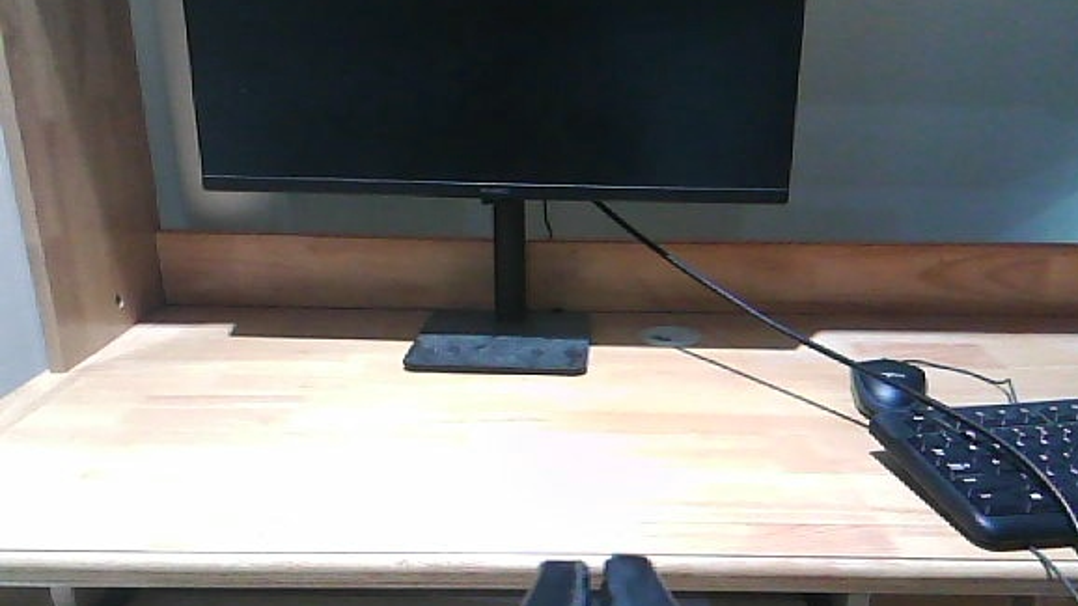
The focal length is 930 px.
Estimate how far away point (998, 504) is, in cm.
58.7
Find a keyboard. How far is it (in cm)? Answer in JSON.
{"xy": [1064, 465], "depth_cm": 62.9}
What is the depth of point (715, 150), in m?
0.836
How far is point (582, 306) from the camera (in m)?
1.031
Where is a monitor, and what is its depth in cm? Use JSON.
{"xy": [495, 79], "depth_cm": 81.9}
